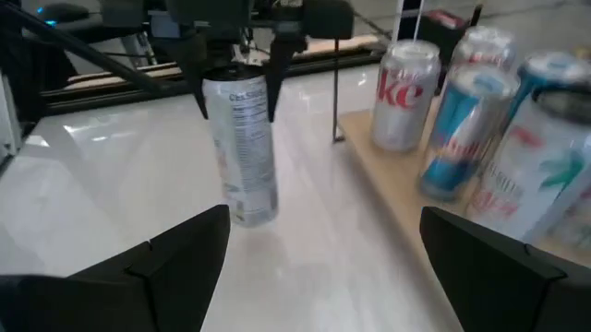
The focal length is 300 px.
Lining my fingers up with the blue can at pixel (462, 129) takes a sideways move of 13.1 cm to the right.
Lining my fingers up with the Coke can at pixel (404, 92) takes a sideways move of 10.3 cm to the right.
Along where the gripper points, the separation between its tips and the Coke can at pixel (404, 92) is 23.8 cm.
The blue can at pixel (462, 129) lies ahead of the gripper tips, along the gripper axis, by 16.0 cm.
